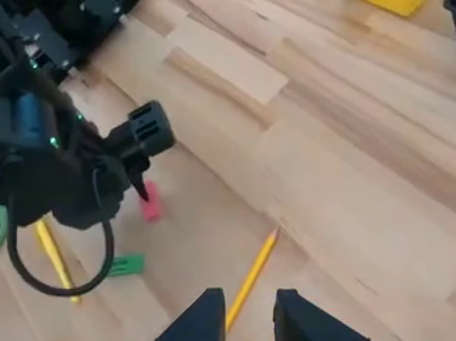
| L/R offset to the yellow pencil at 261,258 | 0.036 meters right. |
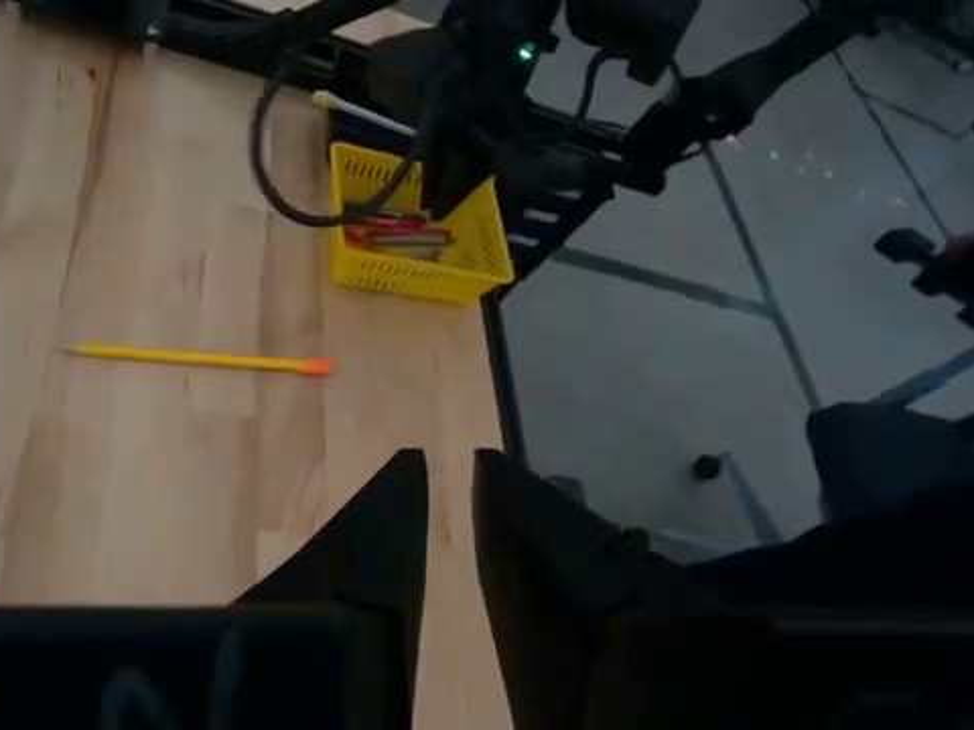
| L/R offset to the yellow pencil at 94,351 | 0.210 meters left. |
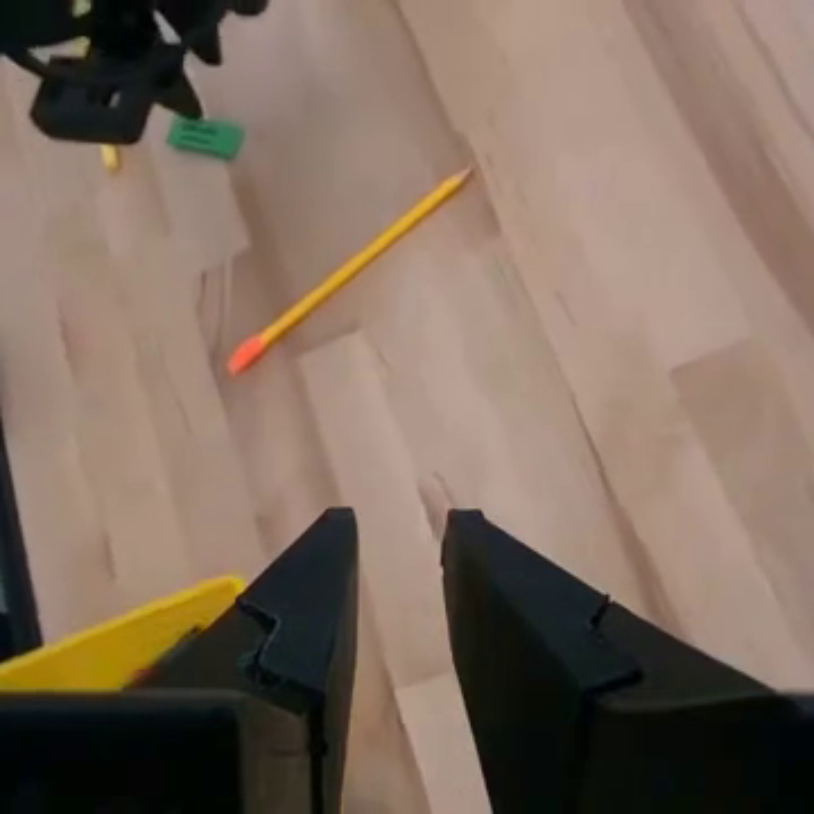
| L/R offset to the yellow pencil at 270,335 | 0.050 meters left. |
